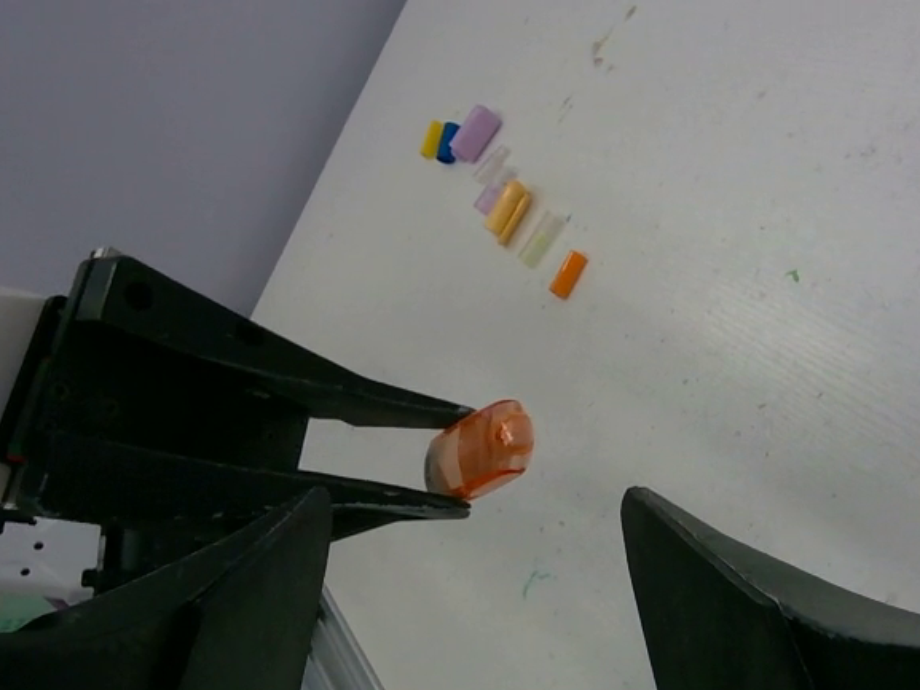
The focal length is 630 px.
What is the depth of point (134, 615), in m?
0.069
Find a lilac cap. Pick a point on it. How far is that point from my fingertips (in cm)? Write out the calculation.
Where the fingertips would meet: pixel (475, 468), depth ≈ 14.9 cm
Lilac cap: pixel (480, 126), depth ≈ 49.1 cm
Ahead = object depth - fingertip depth = 49.1 - 14.9 = 34.2 cm
Right of the fingertips ≈ 0.1 cm
Down from the fingertips ≈ -22.7 cm
Distance = √(ahead² + right² + down²) = √(34.2² + 0.1² + (-22.7)²) = 41.0 cm
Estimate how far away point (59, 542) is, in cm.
43.7
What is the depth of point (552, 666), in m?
0.363
